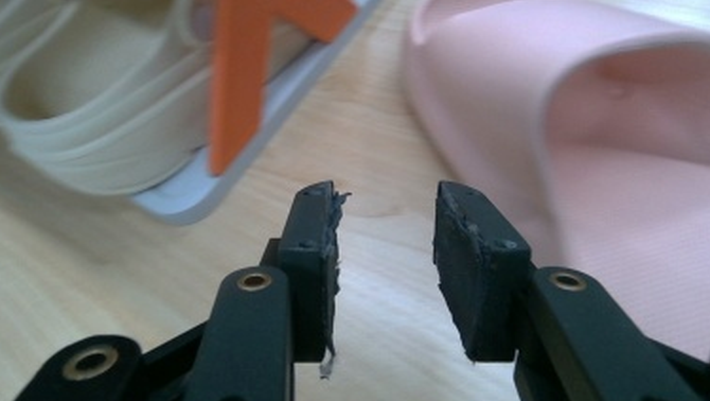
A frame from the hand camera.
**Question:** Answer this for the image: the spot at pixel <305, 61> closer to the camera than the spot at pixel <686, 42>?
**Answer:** No

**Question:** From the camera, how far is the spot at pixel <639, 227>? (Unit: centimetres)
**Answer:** 15.7 cm from the camera.

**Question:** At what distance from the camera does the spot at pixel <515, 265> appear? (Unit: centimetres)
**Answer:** Maybe 7.4 cm.

